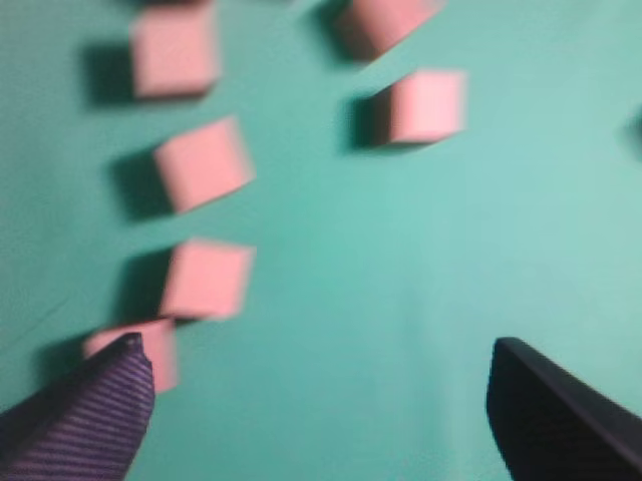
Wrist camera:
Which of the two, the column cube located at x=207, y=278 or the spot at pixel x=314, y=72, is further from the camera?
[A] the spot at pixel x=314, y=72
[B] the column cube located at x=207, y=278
[A] the spot at pixel x=314, y=72

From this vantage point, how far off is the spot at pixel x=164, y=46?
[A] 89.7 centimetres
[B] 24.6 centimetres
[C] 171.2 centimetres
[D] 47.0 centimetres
[B] 24.6 centimetres

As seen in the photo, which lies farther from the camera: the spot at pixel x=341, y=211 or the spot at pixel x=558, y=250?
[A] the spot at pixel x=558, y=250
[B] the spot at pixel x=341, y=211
[A] the spot at pixel x=558, y=250

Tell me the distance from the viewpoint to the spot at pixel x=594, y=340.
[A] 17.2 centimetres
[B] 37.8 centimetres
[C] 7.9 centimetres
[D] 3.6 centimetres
[B] 37.8 centimetres

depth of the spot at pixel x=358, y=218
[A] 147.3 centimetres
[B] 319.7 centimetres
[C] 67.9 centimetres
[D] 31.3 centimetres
[D] 31.3 centimetres

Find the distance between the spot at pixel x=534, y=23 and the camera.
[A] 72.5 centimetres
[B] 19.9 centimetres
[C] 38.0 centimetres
[C] 38.0 centimetres

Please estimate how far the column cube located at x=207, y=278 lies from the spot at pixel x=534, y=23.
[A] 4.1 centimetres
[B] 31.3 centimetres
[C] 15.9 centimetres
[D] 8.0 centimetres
[B] 31.3 centimetres

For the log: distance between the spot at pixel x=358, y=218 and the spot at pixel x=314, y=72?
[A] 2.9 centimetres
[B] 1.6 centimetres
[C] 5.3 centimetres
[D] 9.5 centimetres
[D] 9.5 centimetres

